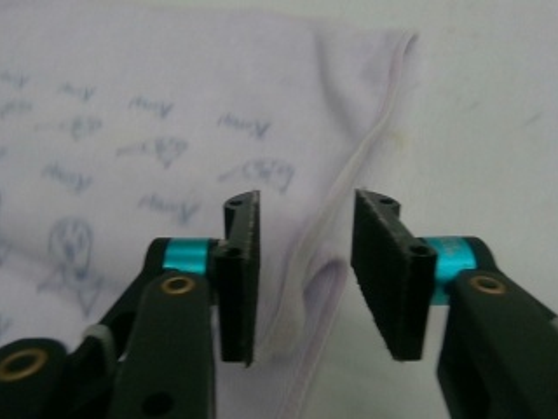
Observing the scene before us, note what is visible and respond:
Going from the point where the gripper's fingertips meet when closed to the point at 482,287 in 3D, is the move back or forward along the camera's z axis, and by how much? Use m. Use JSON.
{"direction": "back", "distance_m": 0.043}

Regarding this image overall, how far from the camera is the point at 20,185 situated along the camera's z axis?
0.183 m

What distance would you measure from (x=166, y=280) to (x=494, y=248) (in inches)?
4.47

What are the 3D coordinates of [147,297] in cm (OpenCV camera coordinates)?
(-2.3, 1.5, 6.6)

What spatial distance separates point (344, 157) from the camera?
16.0cm

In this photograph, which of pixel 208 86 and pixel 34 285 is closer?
pixel 34 285

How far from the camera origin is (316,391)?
11.8 cm

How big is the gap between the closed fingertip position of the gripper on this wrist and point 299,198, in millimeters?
35

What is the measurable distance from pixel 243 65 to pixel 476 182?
0.128 meters

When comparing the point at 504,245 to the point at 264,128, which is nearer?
the point at 504,245

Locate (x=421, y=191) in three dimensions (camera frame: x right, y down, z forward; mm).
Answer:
(55, -7, 148)

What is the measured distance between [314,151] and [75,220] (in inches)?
4.33

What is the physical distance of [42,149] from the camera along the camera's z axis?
0.194 metres

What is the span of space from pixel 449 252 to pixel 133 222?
0.412ft

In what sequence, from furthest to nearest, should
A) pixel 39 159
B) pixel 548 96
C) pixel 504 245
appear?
1. pixel 39 159
2. pixel 548 96
3. pixel 504 245

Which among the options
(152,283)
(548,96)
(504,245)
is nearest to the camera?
(152,283)

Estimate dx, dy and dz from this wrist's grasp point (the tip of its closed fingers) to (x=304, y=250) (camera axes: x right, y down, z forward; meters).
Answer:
(0.003, 0.007, 0.016)

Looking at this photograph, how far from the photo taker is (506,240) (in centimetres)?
13.3

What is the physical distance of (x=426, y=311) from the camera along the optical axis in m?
0.075

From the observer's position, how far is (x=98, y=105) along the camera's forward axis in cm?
20.5

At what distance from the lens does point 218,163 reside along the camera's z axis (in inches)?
6.68

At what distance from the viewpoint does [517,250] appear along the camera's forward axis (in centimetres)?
13.1

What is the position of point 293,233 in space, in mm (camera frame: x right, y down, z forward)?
(5, 8, 133)

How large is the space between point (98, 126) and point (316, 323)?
156 millimetres

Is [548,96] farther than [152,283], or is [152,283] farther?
[548,96]

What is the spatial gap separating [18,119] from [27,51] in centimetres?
6.8

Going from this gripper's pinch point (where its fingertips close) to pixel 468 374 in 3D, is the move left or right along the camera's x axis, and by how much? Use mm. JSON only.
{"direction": "right", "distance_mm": 27}
